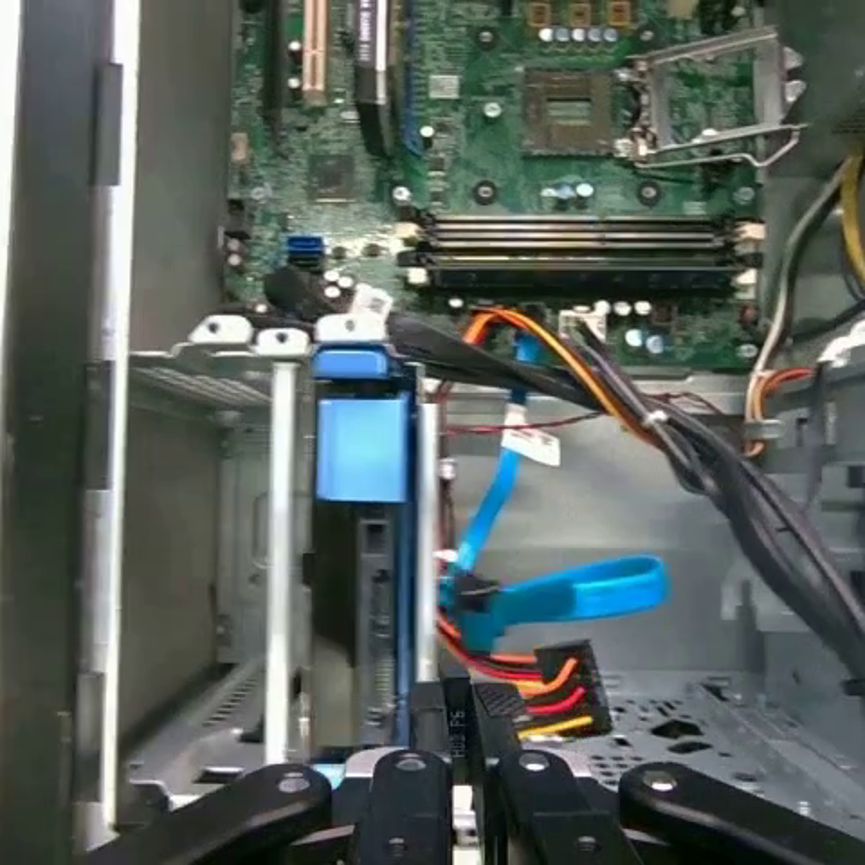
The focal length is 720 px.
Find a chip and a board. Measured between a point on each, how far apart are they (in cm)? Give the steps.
Chip: pixel (332, 170), depth: about 33.1 cm
Board: pixel (473, 72), depth: about 33.3 cm
Gap across the image: about 8.0 cm
Depth gap = 33.3 - 33.1 = 0.2 cm
Total distance = sqrt(gap across the image^2 + depth gap^2) = sqrt(8.0^2 + 0.2^2) = 8.0 cm
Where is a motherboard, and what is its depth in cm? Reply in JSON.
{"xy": [437, 152], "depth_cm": 33.1}
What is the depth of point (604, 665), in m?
0.333
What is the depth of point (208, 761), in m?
0.200
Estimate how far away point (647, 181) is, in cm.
32.6
